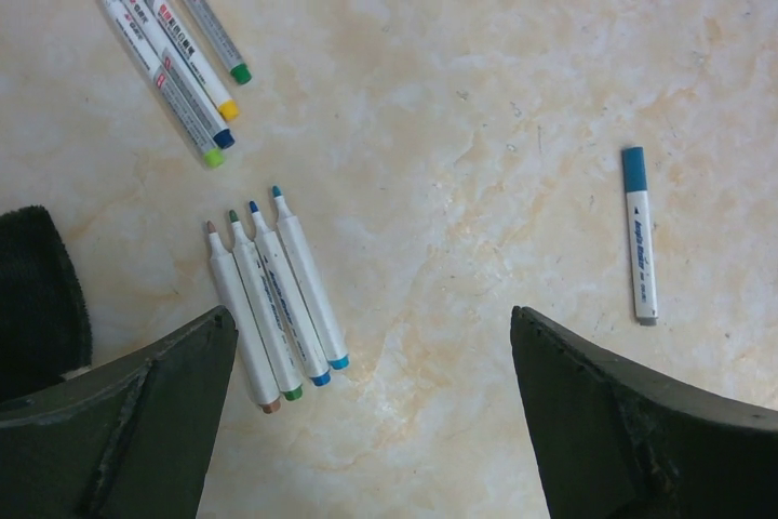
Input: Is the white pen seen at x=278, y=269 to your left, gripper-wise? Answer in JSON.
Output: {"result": true}
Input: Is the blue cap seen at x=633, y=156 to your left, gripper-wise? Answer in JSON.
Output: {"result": false}
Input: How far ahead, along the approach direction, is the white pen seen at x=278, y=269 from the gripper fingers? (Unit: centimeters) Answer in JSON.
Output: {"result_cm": 8.2}
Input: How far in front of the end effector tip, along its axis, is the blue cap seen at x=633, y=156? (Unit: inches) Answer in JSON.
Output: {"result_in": 6.9}
